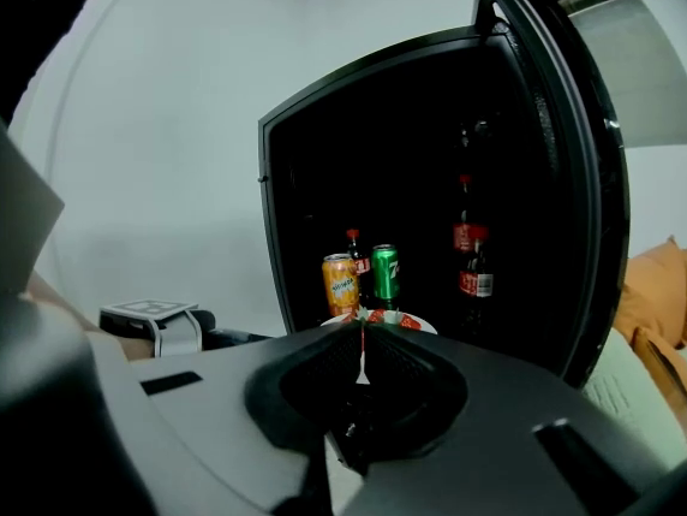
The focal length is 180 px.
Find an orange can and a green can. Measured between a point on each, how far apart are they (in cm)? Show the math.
Orange can: pixel (339, 284), depth ≈ 30.4 cm
Green can: pixel (386, 271), depth ≈ 36.1 cm
Offset in the image plane ≈ 8.8 cm
Depth offset = 36.1 − 30.4 = 5.7 cm
Straight-line distance = √(offset in the image plane² + depth offset²) = √(8.8² + 5.7²) = 10.5 cm
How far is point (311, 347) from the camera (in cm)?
7.1
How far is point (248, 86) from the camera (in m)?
0.49
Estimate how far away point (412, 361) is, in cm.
6.9
